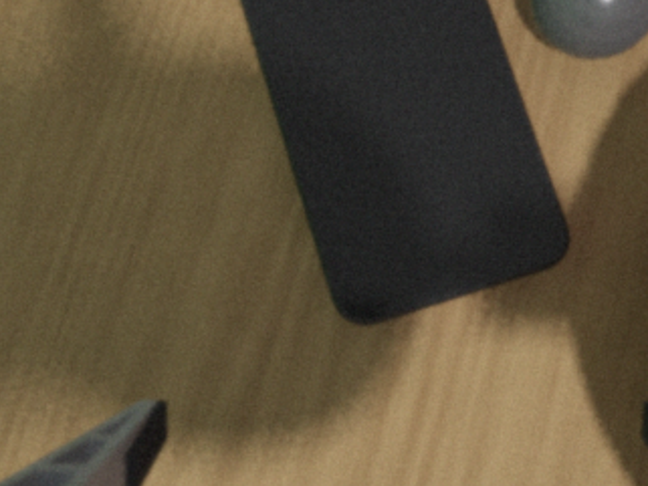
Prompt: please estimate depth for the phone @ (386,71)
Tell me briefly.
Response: The distance from the camera to the phone @ (386,71) is 24.2 centimetres.

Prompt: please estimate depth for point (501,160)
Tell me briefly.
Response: The distance from the camera to point (501,160) is 23.8 centimetres.

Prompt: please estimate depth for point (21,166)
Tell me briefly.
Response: The distance from the camera to point (21,166) is 25.2 centimetres.

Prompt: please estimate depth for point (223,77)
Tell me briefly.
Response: The distance from the camera to point (223,77) is 25.2 centimetres.

